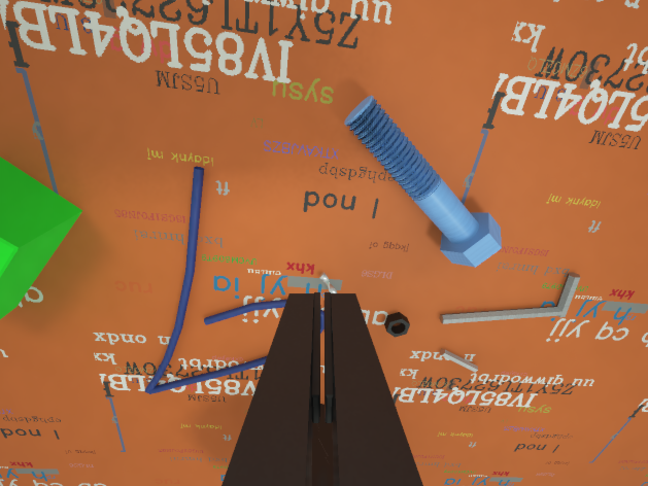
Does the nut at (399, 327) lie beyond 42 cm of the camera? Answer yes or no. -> No.
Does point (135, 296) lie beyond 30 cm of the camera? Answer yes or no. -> No.
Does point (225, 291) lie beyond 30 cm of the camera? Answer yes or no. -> No.
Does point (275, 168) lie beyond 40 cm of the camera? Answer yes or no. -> No.
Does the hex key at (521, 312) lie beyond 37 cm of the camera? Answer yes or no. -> No.
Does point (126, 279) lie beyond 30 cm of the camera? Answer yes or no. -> No.
